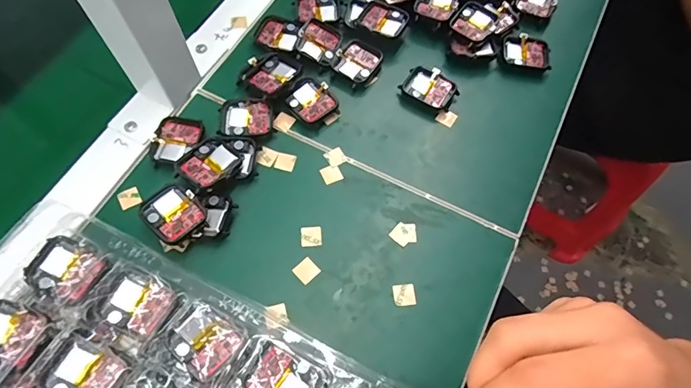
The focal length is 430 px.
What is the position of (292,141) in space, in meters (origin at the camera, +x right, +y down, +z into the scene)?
(-0.044, -0.044, 0.368)

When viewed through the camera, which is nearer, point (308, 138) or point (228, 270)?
point (228, 270)

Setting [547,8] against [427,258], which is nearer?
[427,258]

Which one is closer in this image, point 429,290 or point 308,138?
point 429,290

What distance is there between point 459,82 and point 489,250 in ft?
0.537

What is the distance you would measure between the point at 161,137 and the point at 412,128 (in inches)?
8.23

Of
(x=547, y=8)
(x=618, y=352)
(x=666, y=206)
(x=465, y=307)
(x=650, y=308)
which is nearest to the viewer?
(x=618, y=352)

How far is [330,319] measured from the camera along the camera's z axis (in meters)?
0.305

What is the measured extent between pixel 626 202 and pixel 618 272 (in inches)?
10.84

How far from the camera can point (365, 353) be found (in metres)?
0.295

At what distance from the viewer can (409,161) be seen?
364mm

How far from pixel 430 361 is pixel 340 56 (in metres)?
0.270

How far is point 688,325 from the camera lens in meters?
1.019

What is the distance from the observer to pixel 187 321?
27.0 centimetres

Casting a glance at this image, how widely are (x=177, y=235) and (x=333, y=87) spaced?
18.3cm

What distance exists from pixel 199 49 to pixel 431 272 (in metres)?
0.287

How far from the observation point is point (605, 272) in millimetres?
1089

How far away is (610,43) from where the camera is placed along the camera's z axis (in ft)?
1.823

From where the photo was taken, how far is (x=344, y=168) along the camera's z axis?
0.359 metres

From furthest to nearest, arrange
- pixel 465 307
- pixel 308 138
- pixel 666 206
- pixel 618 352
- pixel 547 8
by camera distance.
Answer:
pixel 666 206 > pixel 547 8 > pixel 308 138 > pixel 465 307 > pixel 618 352

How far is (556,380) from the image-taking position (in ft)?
0.576

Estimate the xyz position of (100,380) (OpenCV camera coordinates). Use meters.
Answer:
(-0.147, 0.112, 0.259)

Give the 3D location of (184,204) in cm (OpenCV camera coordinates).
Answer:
(-12.0, 0.8, 32.6)
